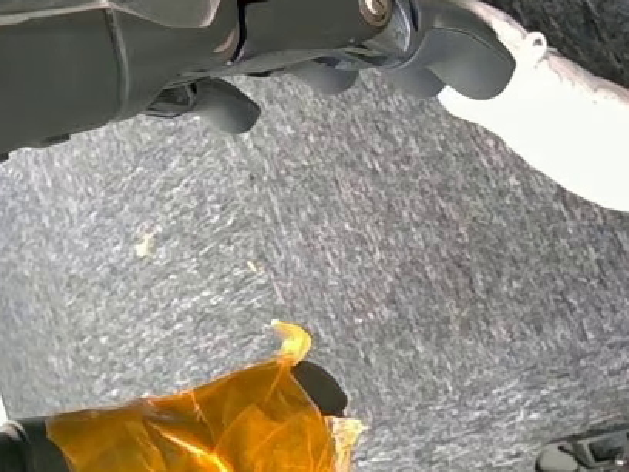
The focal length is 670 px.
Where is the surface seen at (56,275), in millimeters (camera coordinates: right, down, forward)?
(-434, 66, 1130)

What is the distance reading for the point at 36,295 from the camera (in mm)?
1173

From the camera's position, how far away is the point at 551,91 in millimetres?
492

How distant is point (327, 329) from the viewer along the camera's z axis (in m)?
0.758

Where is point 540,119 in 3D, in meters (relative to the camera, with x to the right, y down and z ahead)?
(0.173, -0.089, 0.503)

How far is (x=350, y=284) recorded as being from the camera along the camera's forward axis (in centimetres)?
73.3

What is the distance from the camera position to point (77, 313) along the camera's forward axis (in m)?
1.100

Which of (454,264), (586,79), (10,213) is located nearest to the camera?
(586,79)

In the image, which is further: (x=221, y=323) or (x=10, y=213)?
(x=10, y=213)

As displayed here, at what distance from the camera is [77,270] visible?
1.089 m

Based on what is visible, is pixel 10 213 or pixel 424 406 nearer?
pixel 424 406

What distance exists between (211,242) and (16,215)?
50.7 cm

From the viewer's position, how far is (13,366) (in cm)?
125.4

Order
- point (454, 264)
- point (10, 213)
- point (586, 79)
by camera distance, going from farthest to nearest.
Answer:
point (10, 213), point (454, 264), point (586, 79)

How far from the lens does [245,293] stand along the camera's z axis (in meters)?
0.841

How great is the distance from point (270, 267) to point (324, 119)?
19.3 centimetres

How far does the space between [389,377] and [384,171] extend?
218 millimetres

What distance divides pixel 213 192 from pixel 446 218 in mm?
338

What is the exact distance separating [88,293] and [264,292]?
0.395m

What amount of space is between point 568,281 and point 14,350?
3.405 ft

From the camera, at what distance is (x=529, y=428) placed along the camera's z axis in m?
0.613

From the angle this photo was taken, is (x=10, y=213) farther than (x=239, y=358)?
Yes

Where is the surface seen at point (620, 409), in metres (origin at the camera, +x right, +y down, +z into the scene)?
(0.263, 0.149, 0.559)
